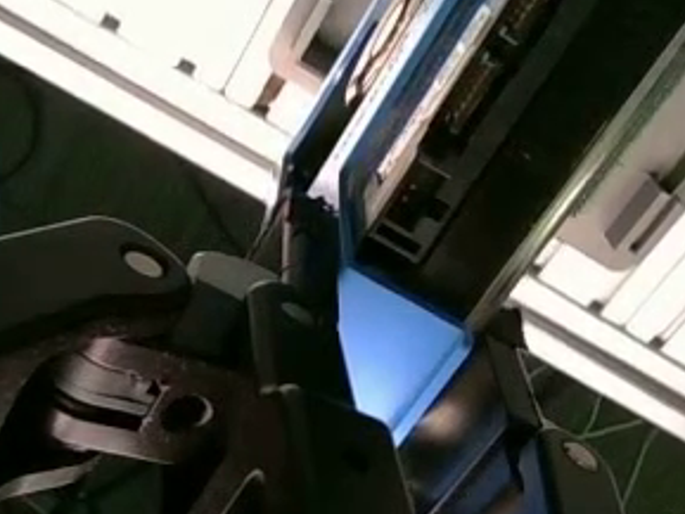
Point x=662, y=460 lies at roughly 1.513 m from the camera.
The distance from the camera to point x=79, y=10 minus the distance to point x=562, y=181 comes out to 0.303 m.
Comparing how far point x=280, y=375 and point x=235, y=124 are from the camera, the farther is point x=235, y=124.
Seen from the camera, point x=100, y=145 lies at a depth of 1.330 m.
The depth of point x=278, y=306 is 0.116 m.
The distance separating point x=100, y=145 and point x=278, y=306 is roughly 1.270 m.
